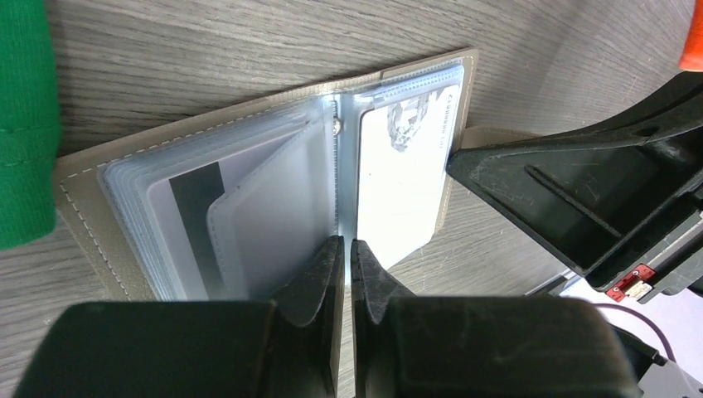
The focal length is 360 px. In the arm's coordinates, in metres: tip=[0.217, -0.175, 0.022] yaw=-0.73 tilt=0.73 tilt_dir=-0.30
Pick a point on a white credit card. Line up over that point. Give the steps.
White credit card: at (406, 128)
Going straight down, the gripper lands at: (328, 230)
Gap right in the image ≈ 0.031 m
Gap up in the image ≈ 0.044 m
Image right, in the arm's axes = (cos(yaw), sin(yaw)) = (cos(-0.73), sin(-0.73)) = (0.745, -0.667)
Image up, in the arm's axes = (-sin(yaw), cos(yaw)) = (0.667, 0.745)
Move = gap right × image right + gap up × image up = 0.031 × (0.745, -0.667) + 0.044 × (0.667, 0.745) = (0.052, 0.012) m
Target = tip + move = (0.217, -0.175) + (0.052, 0.012) = (0.269, -0.163) m
Distance to move = √(0.052² + 0.012²) = 0.053 m
Lined up before moving (within 0.02 m)? 0.053 ≥ 0.02, so no
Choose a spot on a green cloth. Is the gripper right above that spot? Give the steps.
Green cloth: at (30, 128)
Going straight down, the gripper lands at: (328, 230)
Gap right in the image ≈ -0.077 m
Gap up in the image ≈ 0.072 m
Image right, in the arm's axes = (cos(yaw), sin(yaw)) = (cos(-0.73), sin(-0.73)) = (0.745, -0.667)
Image up, in the arm's axes = (-sin(yaw), cos(yaw)) = (0.667, 0.745)
Move = gap right × image right + gap up × image up = -0.077 × (0.745, -0.667) + 0.072 × (0.667, 0.745) = (-0.009, 0.105) m
Target = tip + move = (0.217, -0.175) + (-0.009, 0.105) = (0.208, -0.070) m
Distance to move = √((-0.009)² + 0.105²) = 0.105 m
Lined up (within 0.02 m)? 0.105 ≥ 0.02, so no
